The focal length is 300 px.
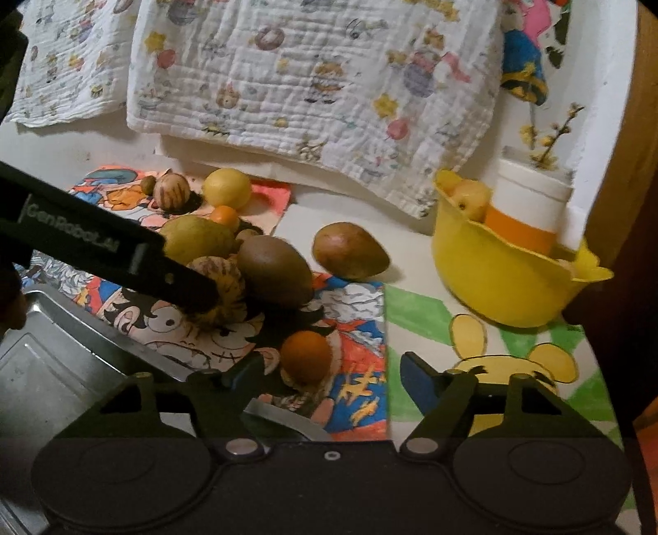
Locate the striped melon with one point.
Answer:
(224, 288)

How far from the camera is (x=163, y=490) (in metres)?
0.04

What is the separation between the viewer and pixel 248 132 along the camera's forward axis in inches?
13.54

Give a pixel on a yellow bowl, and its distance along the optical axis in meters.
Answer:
(505, 280), 0.235 meters

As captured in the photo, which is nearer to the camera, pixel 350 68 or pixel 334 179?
pixel 350 68

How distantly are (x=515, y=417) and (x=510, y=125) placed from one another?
0.38 metres

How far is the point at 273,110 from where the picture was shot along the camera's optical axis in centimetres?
32.5

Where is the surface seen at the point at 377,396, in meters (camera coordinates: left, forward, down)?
(-0.029, 0.185, 0.072)

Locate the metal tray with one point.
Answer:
(53, 362)

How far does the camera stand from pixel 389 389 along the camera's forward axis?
0.20 m

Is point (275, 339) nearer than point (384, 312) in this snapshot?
Yes

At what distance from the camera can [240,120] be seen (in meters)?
0.34

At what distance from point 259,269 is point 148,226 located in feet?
0.64

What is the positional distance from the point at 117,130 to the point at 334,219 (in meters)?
0.40

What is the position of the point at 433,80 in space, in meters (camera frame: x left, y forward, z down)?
(-0.112, 0.274, -0.225)

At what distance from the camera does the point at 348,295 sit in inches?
11.04

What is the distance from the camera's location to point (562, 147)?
1.014 ft

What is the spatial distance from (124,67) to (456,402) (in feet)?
1.75

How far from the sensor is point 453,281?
29.2cm
